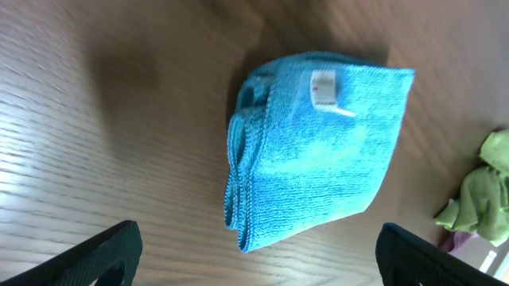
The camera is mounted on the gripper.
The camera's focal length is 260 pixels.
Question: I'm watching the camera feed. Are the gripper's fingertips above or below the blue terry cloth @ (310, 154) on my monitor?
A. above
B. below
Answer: B

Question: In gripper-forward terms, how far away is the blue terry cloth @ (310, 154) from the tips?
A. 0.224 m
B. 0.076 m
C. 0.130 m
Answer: B

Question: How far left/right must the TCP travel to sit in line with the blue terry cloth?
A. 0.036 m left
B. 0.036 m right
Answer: B

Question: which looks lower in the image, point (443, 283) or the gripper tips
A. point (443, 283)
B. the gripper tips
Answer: A

